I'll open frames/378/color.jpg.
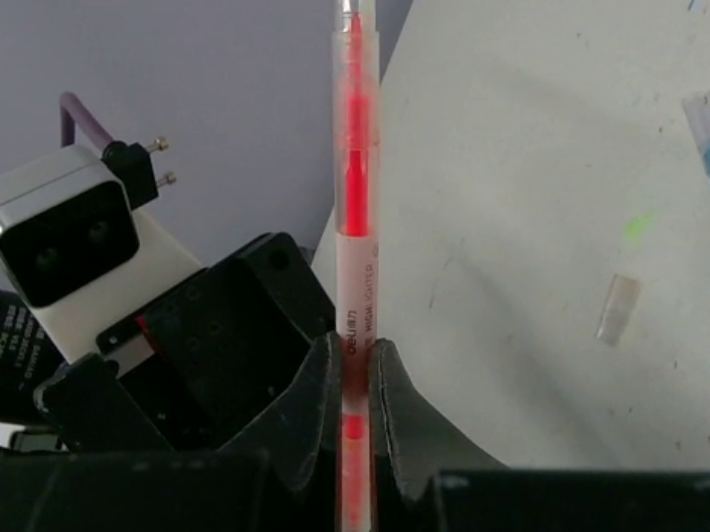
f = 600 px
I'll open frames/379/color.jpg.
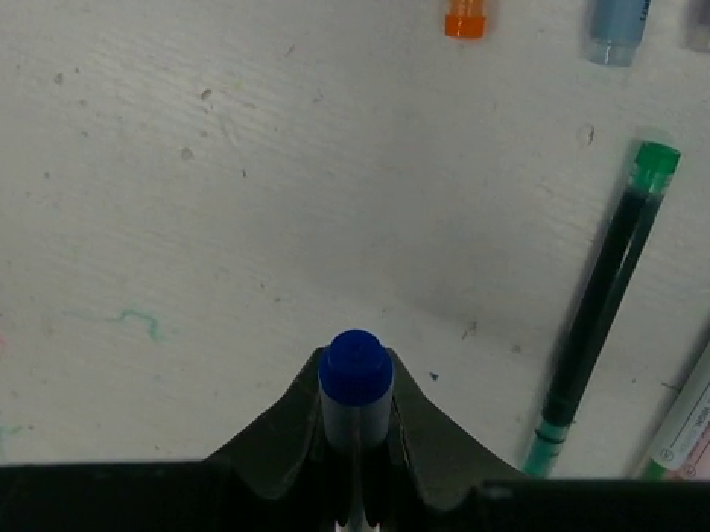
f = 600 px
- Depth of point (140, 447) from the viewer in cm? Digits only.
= 22.5
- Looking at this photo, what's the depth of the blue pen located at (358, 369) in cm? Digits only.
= 9.3
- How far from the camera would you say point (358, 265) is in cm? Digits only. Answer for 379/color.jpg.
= 17.5
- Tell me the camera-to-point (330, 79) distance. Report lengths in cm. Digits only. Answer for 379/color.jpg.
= 15.3
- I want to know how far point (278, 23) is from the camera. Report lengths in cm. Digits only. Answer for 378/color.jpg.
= 61.1
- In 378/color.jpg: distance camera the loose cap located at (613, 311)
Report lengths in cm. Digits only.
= 29.2
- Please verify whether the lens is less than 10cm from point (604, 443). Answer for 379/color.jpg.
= no
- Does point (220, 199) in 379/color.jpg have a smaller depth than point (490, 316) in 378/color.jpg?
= yes
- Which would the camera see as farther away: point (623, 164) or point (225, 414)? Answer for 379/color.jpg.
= point (225, 414)
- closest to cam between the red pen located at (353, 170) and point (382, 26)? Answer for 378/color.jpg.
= red pen located at (353, 170)
